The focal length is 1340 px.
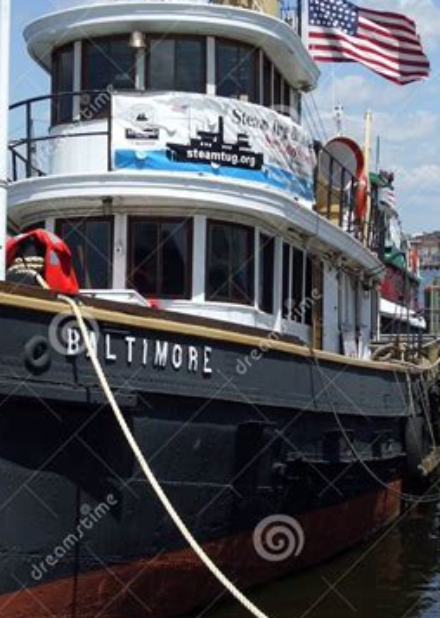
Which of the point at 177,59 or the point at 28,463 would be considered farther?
the point at 177,59

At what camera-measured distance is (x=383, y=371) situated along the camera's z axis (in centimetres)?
1477

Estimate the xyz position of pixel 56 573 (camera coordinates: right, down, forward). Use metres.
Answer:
(-1.19, 1.92, 9.77)

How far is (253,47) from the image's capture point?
13123mm

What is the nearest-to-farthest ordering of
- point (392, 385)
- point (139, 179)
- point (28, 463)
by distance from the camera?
point (28, 463) < point (139, 179) < point (392, 385)

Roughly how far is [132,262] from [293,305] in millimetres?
2279

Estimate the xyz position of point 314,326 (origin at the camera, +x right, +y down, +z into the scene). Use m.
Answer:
(1.02, 0.19, 14.56)

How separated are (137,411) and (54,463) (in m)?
0.80

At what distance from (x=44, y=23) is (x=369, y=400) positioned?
5143 mm

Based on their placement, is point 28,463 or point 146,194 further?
point 146,194

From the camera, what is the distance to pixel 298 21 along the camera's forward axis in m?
16.5

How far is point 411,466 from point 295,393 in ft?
15.3

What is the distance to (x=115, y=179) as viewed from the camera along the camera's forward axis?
1180 centimetres

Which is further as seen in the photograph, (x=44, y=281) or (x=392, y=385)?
(x=392, y=385)

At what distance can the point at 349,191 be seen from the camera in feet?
53.4

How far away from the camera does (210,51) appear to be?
12.7 metres

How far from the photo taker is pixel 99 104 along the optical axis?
12573 millimetres

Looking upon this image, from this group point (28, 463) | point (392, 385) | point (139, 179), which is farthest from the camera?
point (392, 385)

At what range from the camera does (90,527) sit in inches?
390

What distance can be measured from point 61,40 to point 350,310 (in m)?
5.53

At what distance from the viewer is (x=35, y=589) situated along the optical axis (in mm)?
9629

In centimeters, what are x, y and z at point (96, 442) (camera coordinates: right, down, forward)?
(-91, 97, 982)

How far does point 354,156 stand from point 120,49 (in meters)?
4.68
